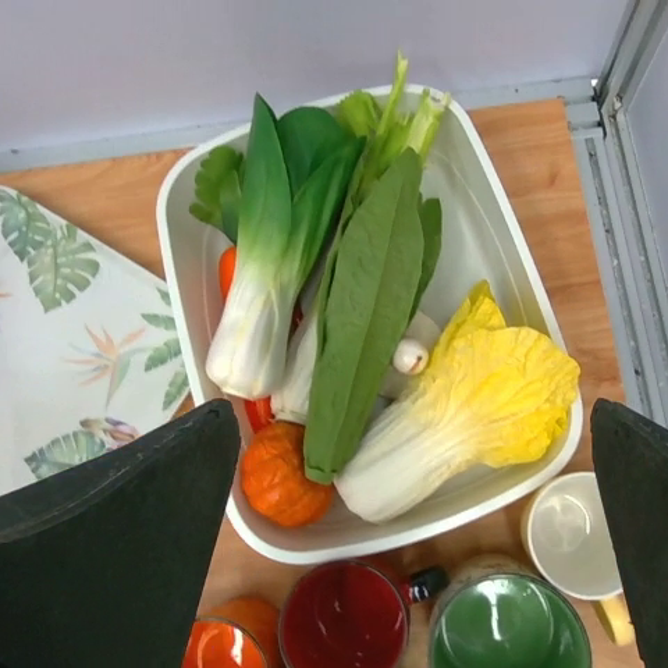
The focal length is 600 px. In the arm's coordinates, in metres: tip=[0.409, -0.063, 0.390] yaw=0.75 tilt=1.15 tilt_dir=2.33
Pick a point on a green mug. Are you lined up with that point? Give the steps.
Green mug: at (507, 622)
Going straight down, the gripper lands at: (422, 465)
Error right in the picture ≈ 0.056 m
Error up in the picture ≈ -0.103 m
Picture right, in the arm's axes = (cos(yaw), sin(yaw)) = (cos(0.75), sin(0.75)) = (0.732, 0.682)
Picture up, in the arm's axes = (-sin(yaw), cos(yaw)) = (-0.682, 0.732)
Move = error right · picture right + error up · picture up = 0.056 · (0.732, 0.682) + (-0.103) · (-0.682, 0.732) = (0.111, -0.037) m
New position = tip + move = (0.409, -0.063) + (0.111, -0.037) = (0.520, -0.100) m
Length of the move = √(0.111² + (-0.037)²) = 0.117 m
Lined up (within 0.02 m)? 0.117 ≥ 0.02, so no
